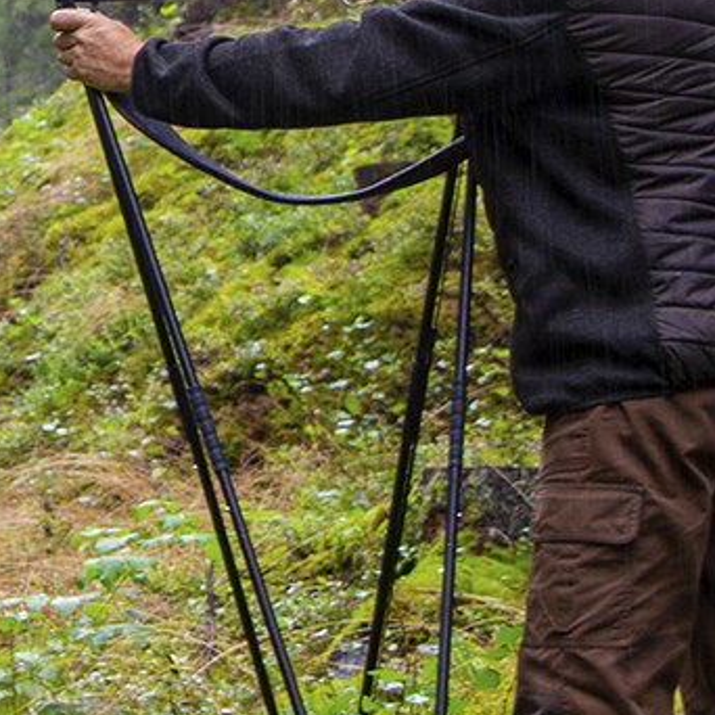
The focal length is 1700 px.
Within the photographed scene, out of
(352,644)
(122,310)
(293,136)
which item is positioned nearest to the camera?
(352,644)

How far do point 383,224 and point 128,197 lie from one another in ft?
19.3

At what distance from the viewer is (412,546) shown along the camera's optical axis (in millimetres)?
5754

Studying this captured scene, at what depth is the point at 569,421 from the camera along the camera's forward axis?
317cm

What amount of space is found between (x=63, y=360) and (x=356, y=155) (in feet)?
7.54

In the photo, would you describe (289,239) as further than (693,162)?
Yes

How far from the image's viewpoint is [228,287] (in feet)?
30.4

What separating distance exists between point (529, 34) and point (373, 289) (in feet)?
17.6

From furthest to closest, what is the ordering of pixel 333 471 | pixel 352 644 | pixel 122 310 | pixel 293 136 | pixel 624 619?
pixel 293 136 → pixel 122 310 → pixel 333 471 → pixel 352 644 → pixel 624 619

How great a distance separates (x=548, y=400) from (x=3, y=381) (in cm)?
662

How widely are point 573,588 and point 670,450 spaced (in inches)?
12.1

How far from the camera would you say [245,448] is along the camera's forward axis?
7.89 meters

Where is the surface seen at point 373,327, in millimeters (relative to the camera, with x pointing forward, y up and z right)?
(8144, 145, 75)

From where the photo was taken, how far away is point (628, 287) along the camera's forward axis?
310 centimetres

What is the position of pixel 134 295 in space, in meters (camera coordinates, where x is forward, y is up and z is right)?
(9.40, 0.34, -1.23)

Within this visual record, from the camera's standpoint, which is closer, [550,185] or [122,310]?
[550,185]

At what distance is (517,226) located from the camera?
10.7 ft

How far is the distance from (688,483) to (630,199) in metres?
0.54

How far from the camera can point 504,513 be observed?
609 centimetres

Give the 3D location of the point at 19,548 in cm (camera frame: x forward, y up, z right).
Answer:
(677, -76, -134)

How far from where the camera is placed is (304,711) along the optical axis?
330 centimetres

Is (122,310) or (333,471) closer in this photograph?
(333,471)

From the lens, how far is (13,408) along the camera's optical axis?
888cm
